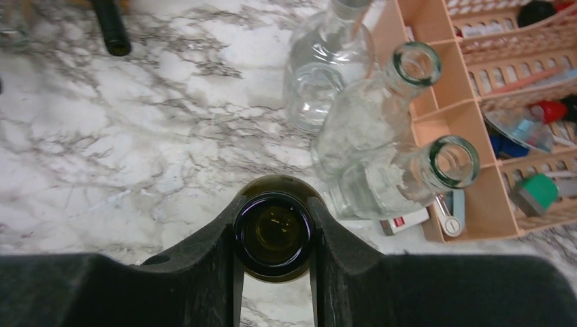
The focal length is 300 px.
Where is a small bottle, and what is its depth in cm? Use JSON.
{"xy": [273, 228], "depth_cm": 12.1}
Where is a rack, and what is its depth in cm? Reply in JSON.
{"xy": [487, 60], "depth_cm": 45.1}
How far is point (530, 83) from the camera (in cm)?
44.7
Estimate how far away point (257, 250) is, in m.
0.119
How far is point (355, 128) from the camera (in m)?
0.237
